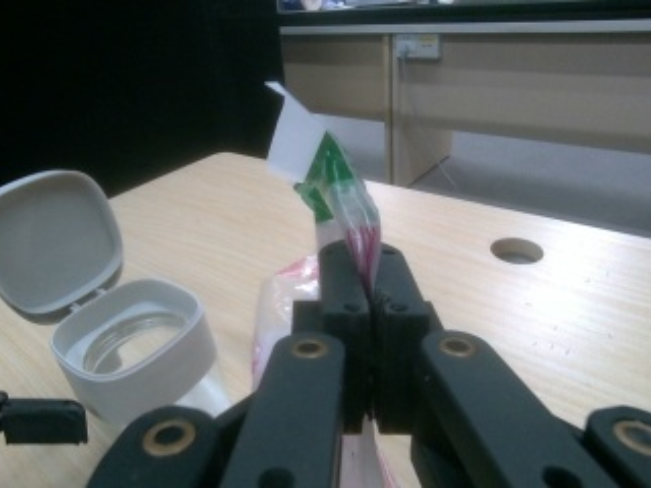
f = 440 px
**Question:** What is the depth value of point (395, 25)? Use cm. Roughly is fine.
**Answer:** It's 153 centimeters away.

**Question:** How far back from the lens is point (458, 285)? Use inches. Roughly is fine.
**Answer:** I'd say 16 inches.

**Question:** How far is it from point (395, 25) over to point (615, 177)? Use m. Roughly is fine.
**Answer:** Best guess: 1.27 meters.

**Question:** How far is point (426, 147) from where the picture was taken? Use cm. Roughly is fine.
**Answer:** It's 210 centimeters away.

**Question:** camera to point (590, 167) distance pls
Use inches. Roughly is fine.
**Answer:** 85 inches from the camera.

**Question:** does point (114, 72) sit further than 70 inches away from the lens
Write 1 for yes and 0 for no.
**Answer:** 0

